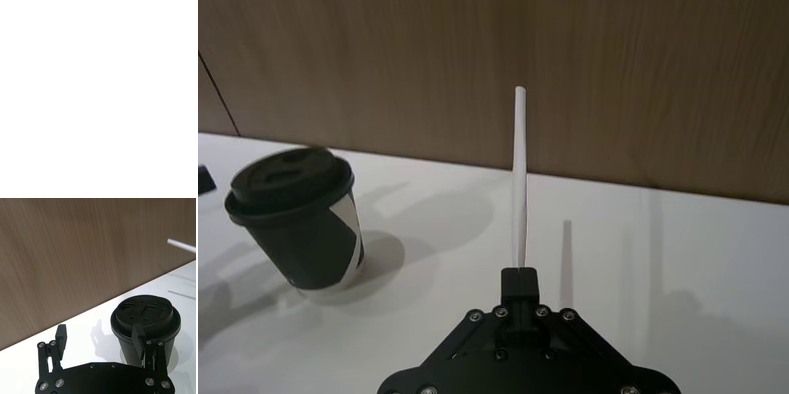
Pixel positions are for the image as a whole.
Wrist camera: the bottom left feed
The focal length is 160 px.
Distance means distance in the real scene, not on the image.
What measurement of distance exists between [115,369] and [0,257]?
0.914ft

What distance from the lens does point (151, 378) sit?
9.7cm

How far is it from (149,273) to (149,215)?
0.153 meters

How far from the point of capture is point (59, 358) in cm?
12.9

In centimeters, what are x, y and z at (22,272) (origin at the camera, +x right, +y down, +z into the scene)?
(-14.4, -4.6, 30.5)

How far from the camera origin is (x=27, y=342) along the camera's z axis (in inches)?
14.14

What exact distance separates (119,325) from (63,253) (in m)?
0.201

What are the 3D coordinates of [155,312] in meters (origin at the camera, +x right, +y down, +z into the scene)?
(0.069, 0.020, 0.195)

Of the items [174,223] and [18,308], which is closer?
[18,308]

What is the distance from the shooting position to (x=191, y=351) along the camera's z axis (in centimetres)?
25.8

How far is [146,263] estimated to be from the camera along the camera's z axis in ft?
1.447

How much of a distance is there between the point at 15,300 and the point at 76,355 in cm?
16.4

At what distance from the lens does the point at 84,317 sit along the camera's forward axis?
1.295 feet

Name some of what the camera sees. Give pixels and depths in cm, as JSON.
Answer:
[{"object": "cup", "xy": [145, 322], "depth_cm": 18.3}]

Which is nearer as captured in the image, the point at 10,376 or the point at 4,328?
the point at 10,376

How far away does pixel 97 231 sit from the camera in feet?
1.119

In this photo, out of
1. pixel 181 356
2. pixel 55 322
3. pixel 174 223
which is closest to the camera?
pixel 181 356

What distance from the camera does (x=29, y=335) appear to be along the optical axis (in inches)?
14.44
